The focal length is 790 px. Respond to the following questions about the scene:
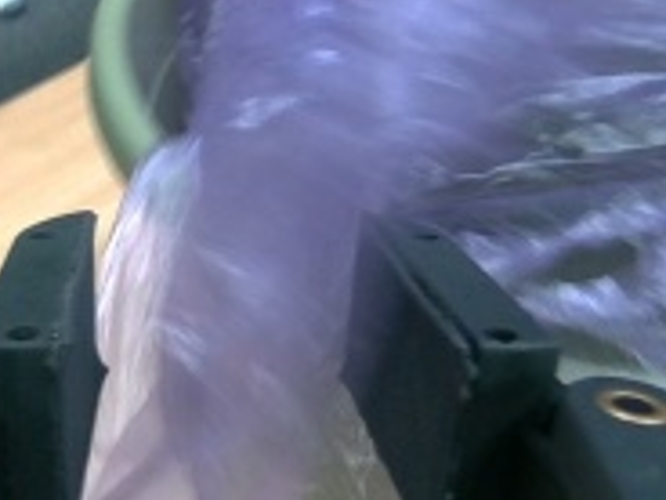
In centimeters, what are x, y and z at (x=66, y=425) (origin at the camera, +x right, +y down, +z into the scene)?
(-2.8, 1.9, 7.9)

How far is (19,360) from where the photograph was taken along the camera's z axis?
73 mm

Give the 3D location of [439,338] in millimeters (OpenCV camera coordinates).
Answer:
(10, 9, 84)

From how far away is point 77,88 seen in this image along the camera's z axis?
1.617 feet

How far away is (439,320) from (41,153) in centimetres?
40.3

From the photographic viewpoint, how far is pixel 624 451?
7.4 centimetres

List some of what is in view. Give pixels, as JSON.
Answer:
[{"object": "bag", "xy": [247, 378]}]

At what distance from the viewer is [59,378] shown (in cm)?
7.6

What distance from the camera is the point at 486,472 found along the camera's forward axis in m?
0.08

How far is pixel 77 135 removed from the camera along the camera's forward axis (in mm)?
457

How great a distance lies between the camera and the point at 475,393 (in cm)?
7.9

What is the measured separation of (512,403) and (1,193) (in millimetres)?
390

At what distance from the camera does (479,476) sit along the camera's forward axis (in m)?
0.08
